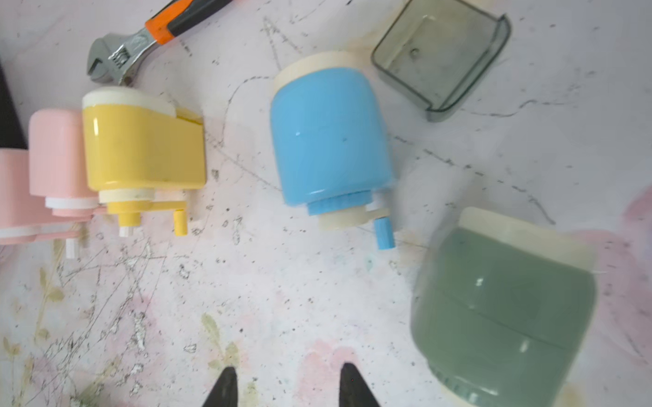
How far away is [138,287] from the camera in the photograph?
281 mm

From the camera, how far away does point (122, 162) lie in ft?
0.610

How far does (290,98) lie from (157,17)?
0.195 m

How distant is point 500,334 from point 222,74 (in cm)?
24.8

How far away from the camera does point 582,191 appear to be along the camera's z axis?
19.6 centimetres

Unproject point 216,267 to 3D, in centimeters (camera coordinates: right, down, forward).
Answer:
(-9.5, 5.1, 25.8)

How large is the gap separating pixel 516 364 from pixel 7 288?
1.690 ft

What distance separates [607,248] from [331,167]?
6.38 inches

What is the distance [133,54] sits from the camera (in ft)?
0.882

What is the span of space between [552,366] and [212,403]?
12.3cm

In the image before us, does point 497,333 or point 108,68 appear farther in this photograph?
point 108,68

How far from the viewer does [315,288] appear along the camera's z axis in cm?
23.6

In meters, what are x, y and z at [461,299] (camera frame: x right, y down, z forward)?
(0.053, 0.036, 0.135)

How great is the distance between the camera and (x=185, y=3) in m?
0.247

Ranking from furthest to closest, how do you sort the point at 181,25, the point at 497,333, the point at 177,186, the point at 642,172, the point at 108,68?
1. the point at 108,68
2. the point at 181,25
3. the point at 177,186
4. the point at 642,172
5. the point at 497,333

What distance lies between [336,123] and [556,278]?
0.101m

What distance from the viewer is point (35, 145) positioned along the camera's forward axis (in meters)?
0.208

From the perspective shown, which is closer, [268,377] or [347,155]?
[347,155]

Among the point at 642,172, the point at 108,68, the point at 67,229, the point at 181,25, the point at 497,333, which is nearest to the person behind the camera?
the point at 497,333

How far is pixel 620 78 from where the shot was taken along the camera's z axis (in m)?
0.191

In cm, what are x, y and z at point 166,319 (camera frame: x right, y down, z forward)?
(-14.9, 10.1, 27.2)

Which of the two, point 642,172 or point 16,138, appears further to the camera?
point 16,138

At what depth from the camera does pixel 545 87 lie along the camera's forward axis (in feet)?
0.655
